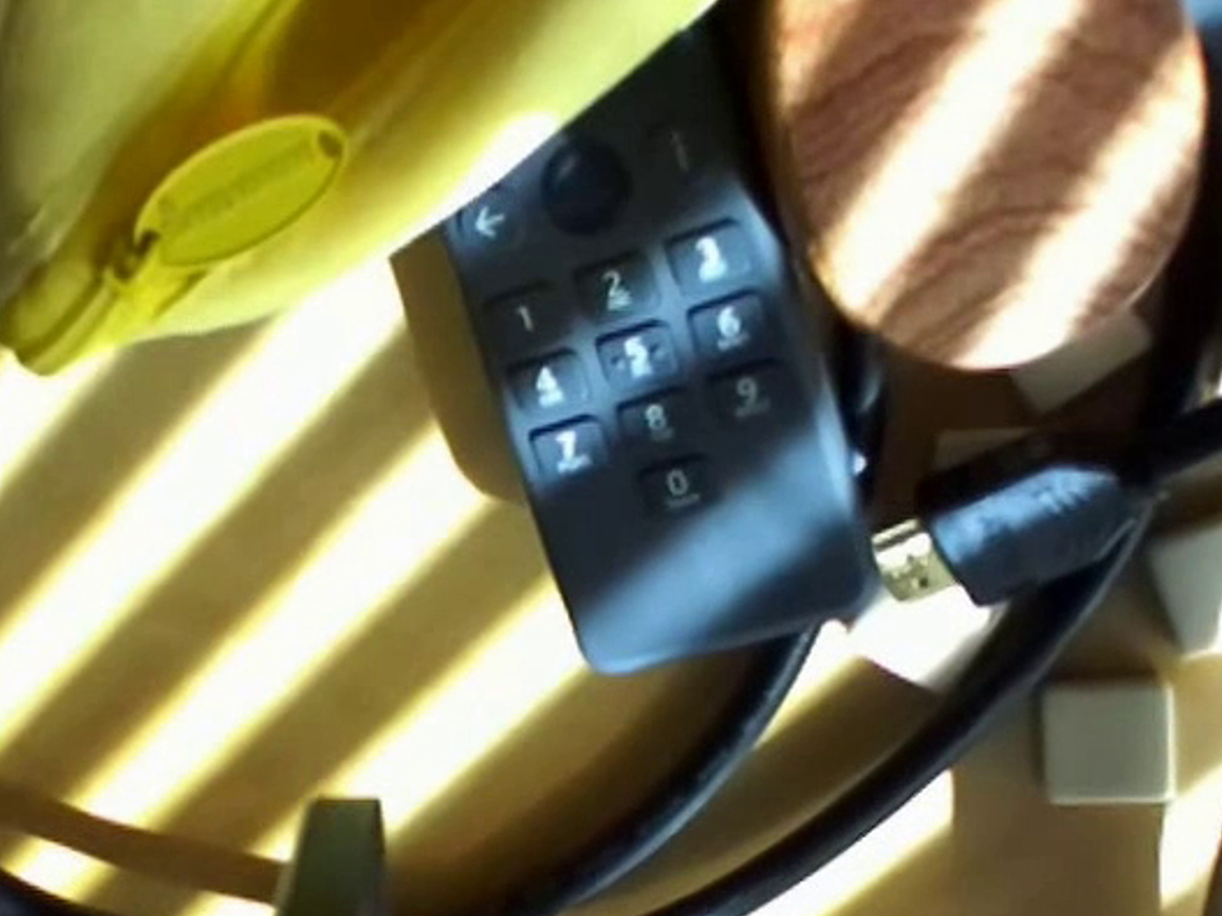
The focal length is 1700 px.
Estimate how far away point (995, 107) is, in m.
0.201
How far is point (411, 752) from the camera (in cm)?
28.0
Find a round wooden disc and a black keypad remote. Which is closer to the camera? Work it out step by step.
Round wooden disc: at (979, 47), depth ≈ 19.9 cm
Black keypad remote: at (650, 325), depth ≈ 22.3 cm
Depths: 19.9 < 22.3
Answer: round wooden disc
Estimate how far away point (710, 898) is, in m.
0.264
